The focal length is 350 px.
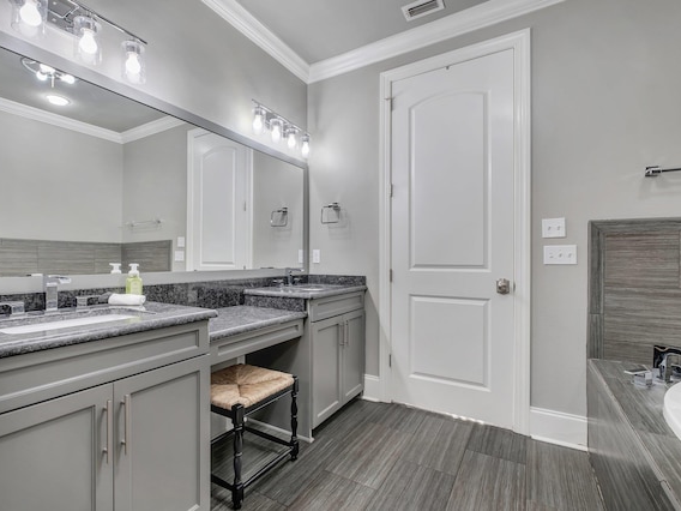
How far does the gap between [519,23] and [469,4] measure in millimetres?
344

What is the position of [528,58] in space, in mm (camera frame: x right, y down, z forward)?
(1174, -1239, 2231)

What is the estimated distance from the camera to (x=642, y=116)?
1971 mm

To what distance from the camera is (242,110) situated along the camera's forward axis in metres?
2.40

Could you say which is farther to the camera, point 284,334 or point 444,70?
point 444,70

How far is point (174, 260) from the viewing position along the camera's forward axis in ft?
6.34

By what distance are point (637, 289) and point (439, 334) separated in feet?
3.71

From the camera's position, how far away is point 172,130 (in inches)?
75.5

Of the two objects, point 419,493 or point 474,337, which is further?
point 474,337

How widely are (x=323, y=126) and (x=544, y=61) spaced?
1.62 metres

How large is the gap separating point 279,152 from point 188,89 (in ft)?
2.81

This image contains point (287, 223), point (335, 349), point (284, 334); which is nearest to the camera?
point (284, 334)

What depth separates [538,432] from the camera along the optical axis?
219 centimetres

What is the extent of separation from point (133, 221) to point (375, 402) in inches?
82.0

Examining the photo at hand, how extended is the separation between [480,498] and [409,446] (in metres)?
0.49

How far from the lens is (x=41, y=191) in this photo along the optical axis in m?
1.44

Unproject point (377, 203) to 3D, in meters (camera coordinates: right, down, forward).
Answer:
(0.28, -0.41, 2.74)

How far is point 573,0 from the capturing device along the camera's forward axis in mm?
2136

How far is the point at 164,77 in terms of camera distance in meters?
1.88

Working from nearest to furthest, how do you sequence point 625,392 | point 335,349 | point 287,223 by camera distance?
1. point 625,392
2. point 335,349
3. point 287,223

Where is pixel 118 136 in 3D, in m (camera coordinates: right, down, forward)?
(-1.10, -0.59, 1.68)

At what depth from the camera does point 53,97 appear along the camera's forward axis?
1.46 meters

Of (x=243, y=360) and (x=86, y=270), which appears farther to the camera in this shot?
(x=243, y=360)
